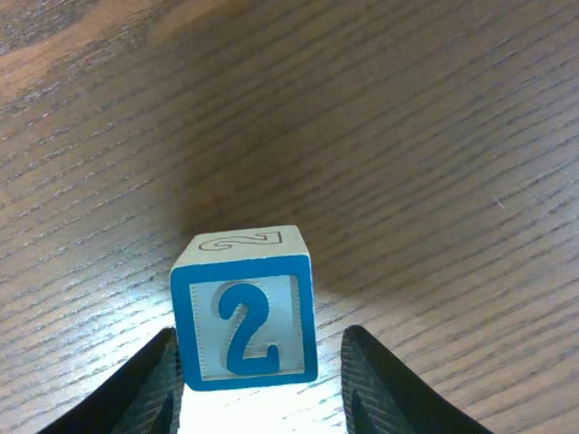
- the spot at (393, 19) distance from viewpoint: 10.2 centimeters
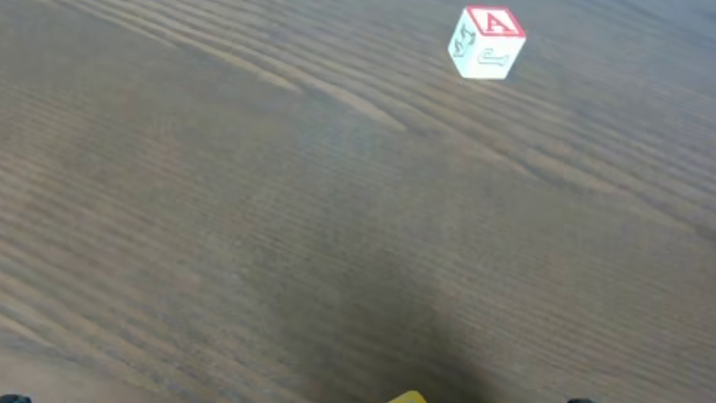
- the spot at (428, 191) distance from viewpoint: 28.7 centimeters
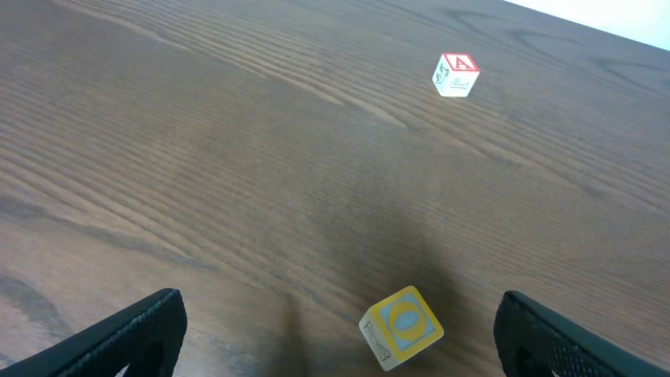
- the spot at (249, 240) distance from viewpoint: 22.0 centimeters
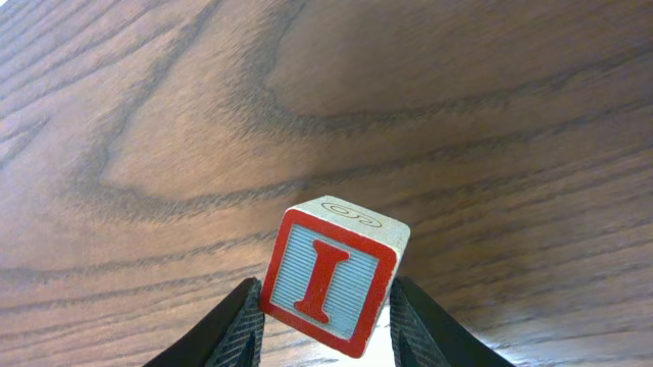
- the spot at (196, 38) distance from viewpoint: 12.4 centimeters
